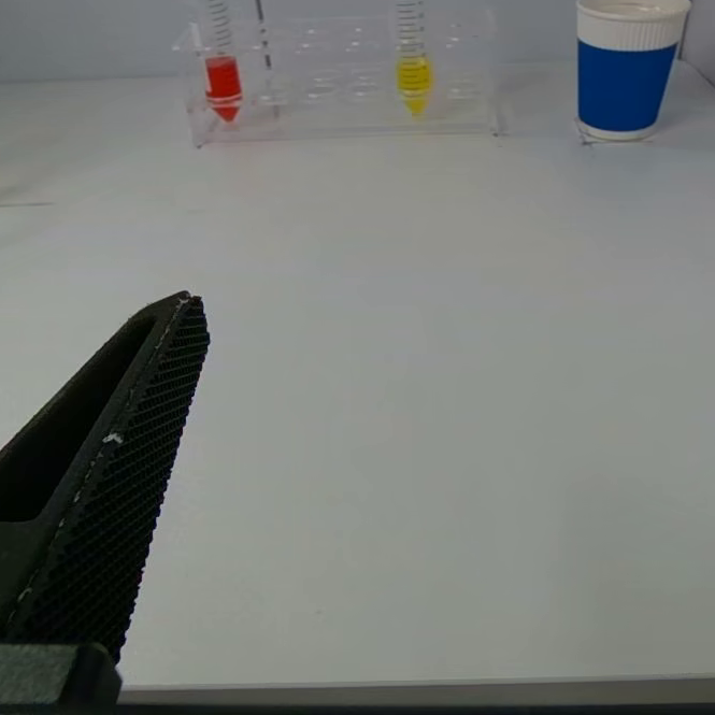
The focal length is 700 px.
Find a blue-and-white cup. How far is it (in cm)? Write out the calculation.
Pixel: (629, 17)
Endpoints: (577, 64), (672, 64)
Size in the image = 672 − 577 = 95 px
True size ≈ 6.4 cm
Depth = focal length × true size / size in the image = 700 × 6.4 / 95 = 47.2 cm
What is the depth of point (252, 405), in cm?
31.2
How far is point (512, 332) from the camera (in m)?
0.346
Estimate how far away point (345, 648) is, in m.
0.222
